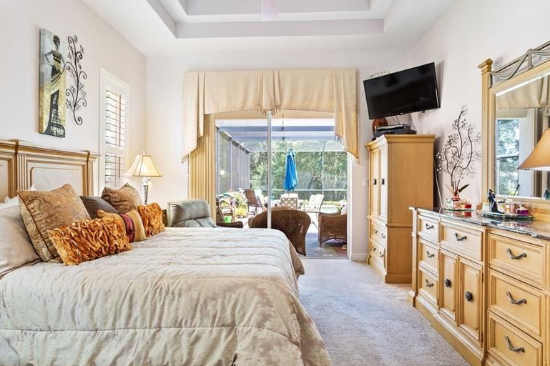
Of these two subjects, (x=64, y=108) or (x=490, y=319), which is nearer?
(x=490, y=319)

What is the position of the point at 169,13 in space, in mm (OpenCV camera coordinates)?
(-1237, -1970, 4375)

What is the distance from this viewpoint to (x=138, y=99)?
16.7 feet

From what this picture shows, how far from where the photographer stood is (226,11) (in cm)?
443

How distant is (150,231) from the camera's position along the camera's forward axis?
3104mm

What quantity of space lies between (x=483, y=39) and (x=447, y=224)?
5.64 ft

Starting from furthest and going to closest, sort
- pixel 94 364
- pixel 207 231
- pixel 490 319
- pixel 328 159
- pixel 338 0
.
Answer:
1. pixel 328 159
2. pixel 338 0
3. pixel 207 231
4. pixel 490 319
5. pixel 94 364

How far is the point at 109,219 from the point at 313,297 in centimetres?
207

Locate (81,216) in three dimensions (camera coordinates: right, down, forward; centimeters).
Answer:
(-123, 21, 236)

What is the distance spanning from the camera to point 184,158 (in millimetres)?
5324

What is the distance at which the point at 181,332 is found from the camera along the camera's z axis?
1.68 metres

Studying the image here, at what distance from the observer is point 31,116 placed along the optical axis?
2.98 meters

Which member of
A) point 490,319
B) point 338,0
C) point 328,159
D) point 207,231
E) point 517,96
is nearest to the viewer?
point 490,319

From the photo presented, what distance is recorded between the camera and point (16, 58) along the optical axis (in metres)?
2.81

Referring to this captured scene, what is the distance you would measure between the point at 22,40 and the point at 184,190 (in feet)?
9.35

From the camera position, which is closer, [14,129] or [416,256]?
[14,129]

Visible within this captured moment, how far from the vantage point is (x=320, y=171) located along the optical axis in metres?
5.61

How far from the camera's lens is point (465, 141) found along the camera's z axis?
361 cm

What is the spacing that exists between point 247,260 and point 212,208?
336cm

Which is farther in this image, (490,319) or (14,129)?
(14,129)

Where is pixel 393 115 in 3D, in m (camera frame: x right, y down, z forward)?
(1.47, -0.84, 4.73)

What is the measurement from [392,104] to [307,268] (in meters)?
2.31

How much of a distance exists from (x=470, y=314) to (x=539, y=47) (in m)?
1.76
